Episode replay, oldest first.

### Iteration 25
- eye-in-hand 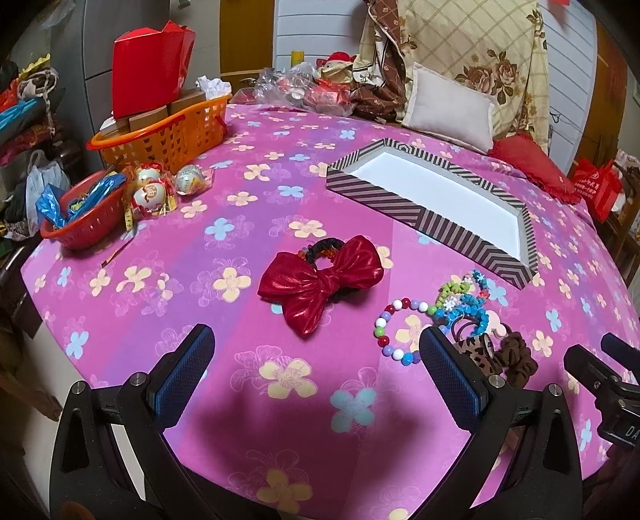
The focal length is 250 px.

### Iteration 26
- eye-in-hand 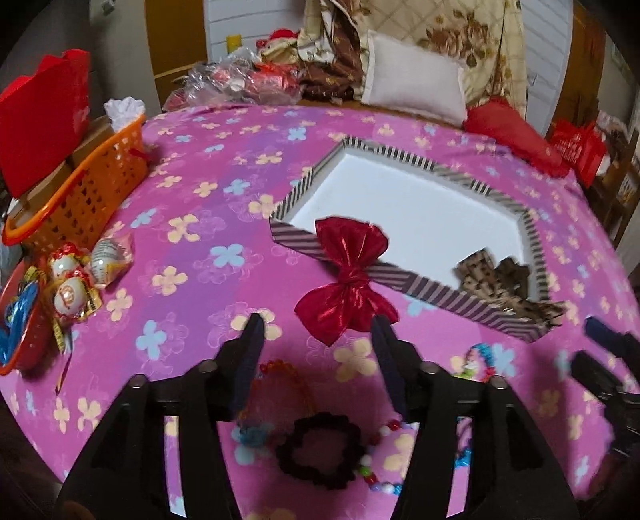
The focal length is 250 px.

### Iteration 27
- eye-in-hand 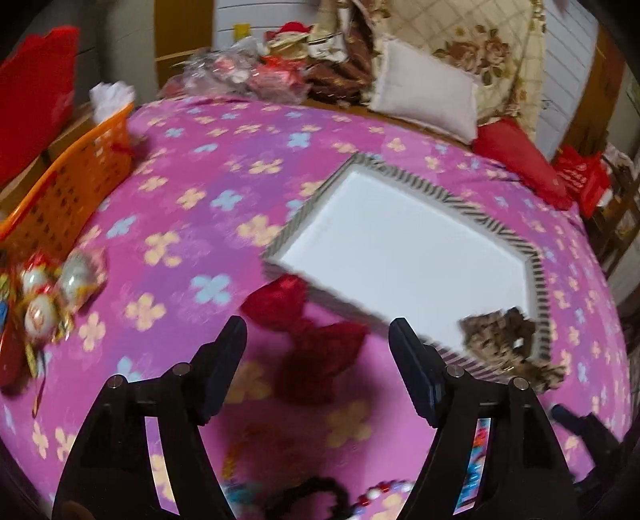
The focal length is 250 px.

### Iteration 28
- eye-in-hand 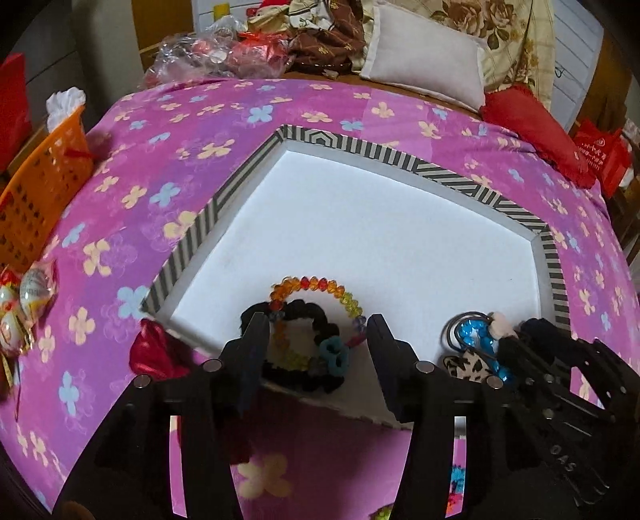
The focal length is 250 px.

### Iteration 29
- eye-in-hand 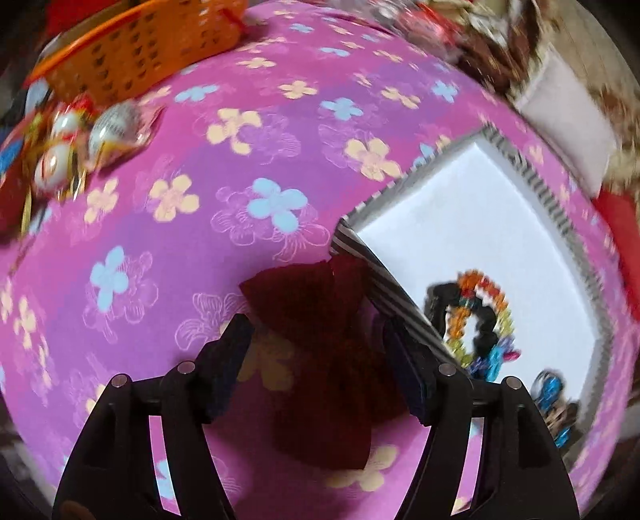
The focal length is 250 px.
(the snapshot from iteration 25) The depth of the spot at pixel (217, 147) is 48.8 cm.
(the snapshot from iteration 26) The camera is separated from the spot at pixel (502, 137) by 54.0 cm.
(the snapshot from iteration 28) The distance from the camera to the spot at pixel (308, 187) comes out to 23.4 cm.
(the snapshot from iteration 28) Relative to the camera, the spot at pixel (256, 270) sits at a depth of 18.5 cm.
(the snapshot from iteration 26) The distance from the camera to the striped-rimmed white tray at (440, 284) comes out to 19.6 cm.
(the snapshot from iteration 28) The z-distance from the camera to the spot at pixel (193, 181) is 24.2 cm.
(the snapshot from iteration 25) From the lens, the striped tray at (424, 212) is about 28.4 cm away.
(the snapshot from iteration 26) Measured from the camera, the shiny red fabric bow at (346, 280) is 19.7 cm away.
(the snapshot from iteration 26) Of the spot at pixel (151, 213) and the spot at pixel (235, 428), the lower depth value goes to the spot at pixel (235, 428).
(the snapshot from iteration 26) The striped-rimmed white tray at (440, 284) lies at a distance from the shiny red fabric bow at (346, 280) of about 8.5 cm.
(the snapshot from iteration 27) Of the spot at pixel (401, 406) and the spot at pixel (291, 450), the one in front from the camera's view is the spot at pixel (291, 450).
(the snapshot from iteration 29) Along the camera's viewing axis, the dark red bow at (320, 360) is 12.1 cm out.
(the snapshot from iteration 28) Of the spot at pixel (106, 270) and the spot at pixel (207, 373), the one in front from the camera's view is the spot at pixel (207, 373).
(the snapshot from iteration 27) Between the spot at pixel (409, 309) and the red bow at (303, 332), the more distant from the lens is the spot at pixel (409, 309).
